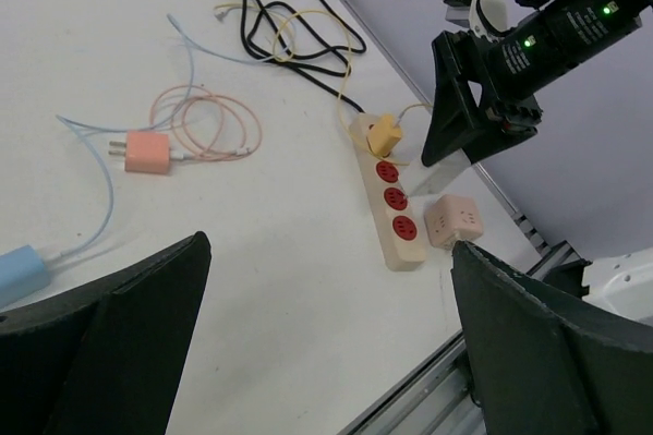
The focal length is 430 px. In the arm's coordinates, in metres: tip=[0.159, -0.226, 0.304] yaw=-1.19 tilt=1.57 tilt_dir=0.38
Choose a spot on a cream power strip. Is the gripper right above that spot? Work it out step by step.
Cream power strip: at (403, 243)
Spot straight below the gripper: (172, 415)
Gap right in the image ≈ 0.223 m
Gap up in the image ≈ 0.220 m
Image right, in the arm's axes = (cos(yaw), sin(yaw)) = (cos(-1.19), sin(-1.19)) = (0.372, -0.928)
Image up, in the arm's axes = (-sin(yaw), cos(yaw)) = (0.928, 0.372)
Move = gap right * image right + gap up * image up = 0.223 * (0.372, -0.928) + 0.220 * (0.928, 0.372) = (0.287, -0.125) m
New position = tip + move = (0.159, -0.226) + (0.287, -0.125) = (0.446, -0.351) m
Distance to move = sqrt(0.287^2 + (-0.125)^2) = 0.313 m
Lined up (within 0.02 m)? 0.313 >= 0.02, so no
